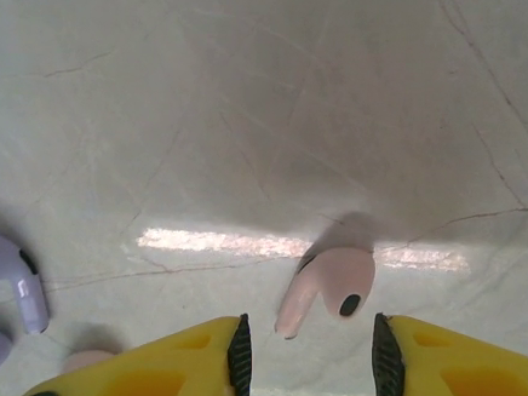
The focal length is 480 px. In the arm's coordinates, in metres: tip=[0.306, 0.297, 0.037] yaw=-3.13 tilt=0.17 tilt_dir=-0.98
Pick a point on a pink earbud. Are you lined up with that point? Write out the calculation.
Pink earbud: pixel (327, 287)
Going straight down, the gripper lands at: (317, 288)
Error right in the picture ≈ 0.002 m
Error up in the picture ≈ 0.000 m
Picture right, in the arm's axes = (cos(yaw), sin(yaw)) = (cos(-3.13), sin(-3.13)) = (-1.000, -0.012)
Picture up, in the arm's axes = (-sin(yaw), cos(yaw)) = (0.012, -1.000)
Move = error right * picture right + error up * picture up = 0.002 * (-1.000, -0.012) + 0.000 * (0.012, -1.000) = (-0.002, 0.000) m
Target = tip + move = (0.306, 0.297) + (-0.002, 0.000) = (0.304, 0.297) m
Distance to move = sqrt((-0.002)^2 + 0.000^2) = 0.002 m
Lined up (within 0.02 m)? 0.002 < 0.02, so yes
